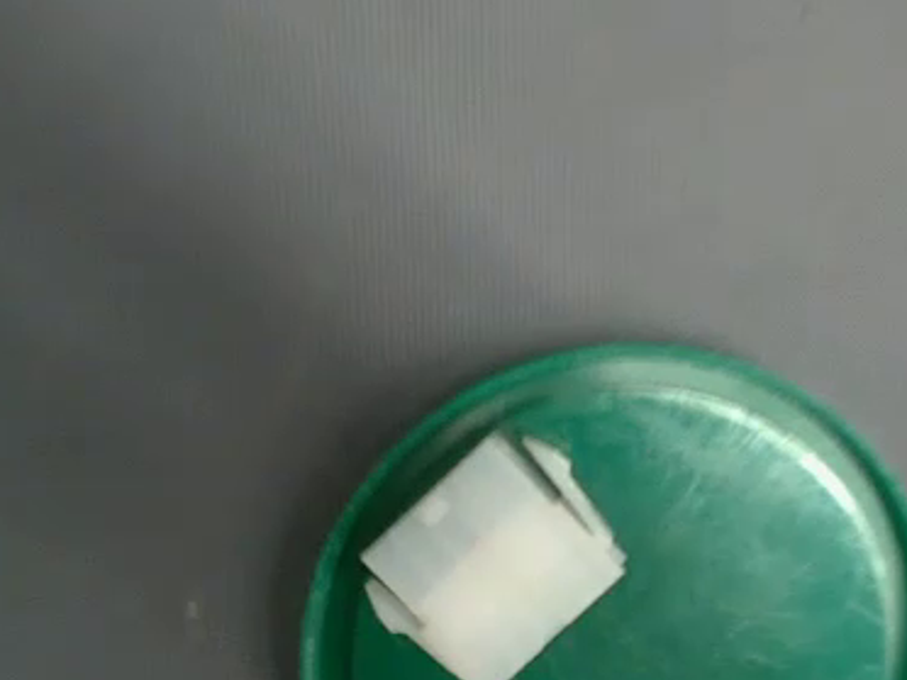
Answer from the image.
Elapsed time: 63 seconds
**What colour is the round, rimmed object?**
The round, rimmed object is green.

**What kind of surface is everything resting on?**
A plain grey surface

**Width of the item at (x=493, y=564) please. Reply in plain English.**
Around 2.8 centimeters across.

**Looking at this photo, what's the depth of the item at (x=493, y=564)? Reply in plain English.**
Roughly 18.7 centimeters from the viewpoint.

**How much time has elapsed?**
63 seconds

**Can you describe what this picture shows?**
A white, roughly rectangular piece with flaps on its sides sits inside a round green dish or lid on a grey surface.

